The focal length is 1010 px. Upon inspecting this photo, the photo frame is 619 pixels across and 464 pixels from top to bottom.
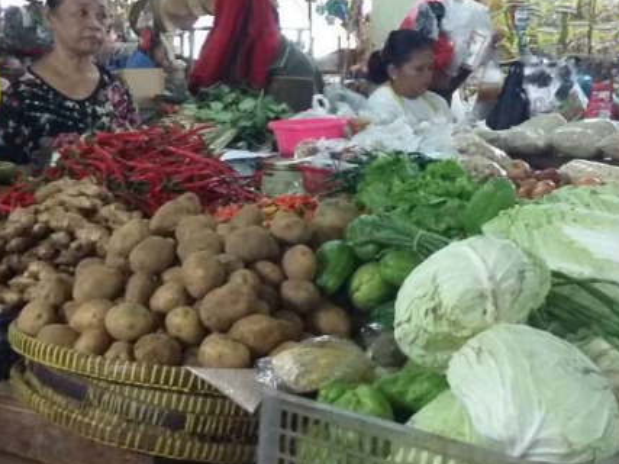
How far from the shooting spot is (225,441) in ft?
7.29

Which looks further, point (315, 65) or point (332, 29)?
point (332, 29)

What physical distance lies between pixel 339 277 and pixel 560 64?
17.6ft

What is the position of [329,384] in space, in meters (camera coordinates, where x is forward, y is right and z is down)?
(1.90, 0.04, 0.29)

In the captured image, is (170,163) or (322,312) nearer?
(322,312)

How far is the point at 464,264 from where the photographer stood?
183 centimetres

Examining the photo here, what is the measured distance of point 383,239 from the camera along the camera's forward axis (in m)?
2.30

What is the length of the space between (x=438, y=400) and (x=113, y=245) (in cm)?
111

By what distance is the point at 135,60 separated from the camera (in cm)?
985

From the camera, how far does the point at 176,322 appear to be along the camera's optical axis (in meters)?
2.28

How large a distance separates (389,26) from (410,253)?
693cm

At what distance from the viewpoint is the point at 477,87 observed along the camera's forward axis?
8.05 metres

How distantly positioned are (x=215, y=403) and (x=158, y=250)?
45cm

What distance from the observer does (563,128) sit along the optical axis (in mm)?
5666

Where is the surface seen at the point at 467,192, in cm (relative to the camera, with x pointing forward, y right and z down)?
(266, 41, -10)

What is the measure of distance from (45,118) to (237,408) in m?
2.64

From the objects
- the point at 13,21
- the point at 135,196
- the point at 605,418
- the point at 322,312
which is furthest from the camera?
the point at 13,21

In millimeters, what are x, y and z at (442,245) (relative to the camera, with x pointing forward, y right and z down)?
(2178, 286, 30)

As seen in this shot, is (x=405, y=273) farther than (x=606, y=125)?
No

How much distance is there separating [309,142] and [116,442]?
2.53m

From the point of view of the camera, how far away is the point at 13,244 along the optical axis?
2937mm

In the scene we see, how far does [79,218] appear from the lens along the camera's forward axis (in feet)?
9.79

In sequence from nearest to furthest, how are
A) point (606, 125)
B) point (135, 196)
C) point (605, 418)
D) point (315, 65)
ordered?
point (605, 418) < point (135, 196) < point (606, 125) < point (315, 65)
